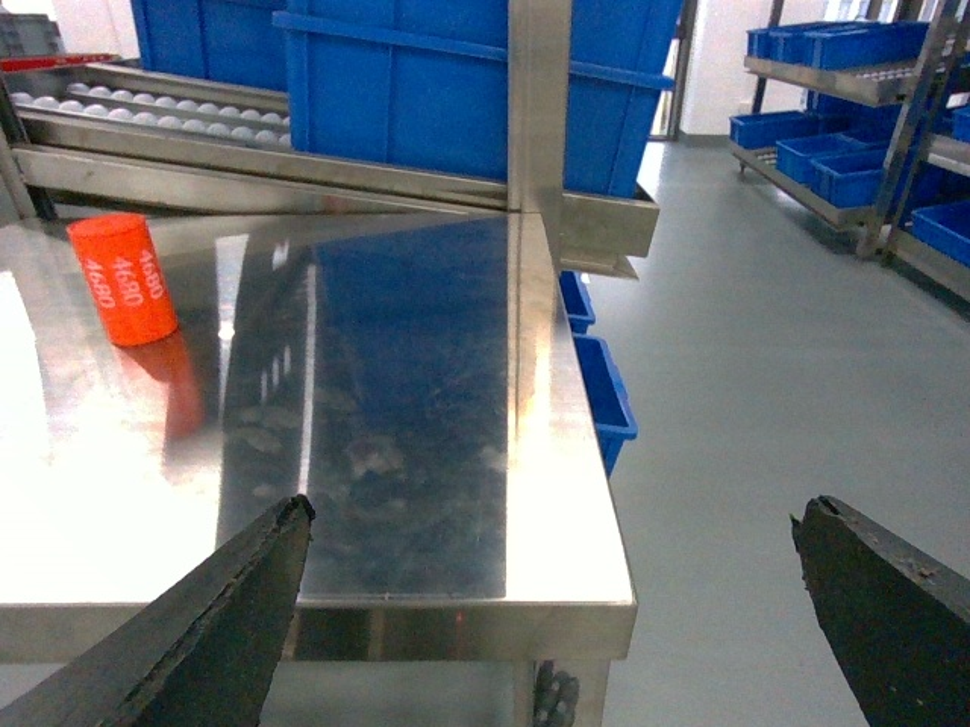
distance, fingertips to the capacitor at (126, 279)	412 millimeters
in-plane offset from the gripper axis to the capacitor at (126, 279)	264 millimeters to the left, 78 millimeters down
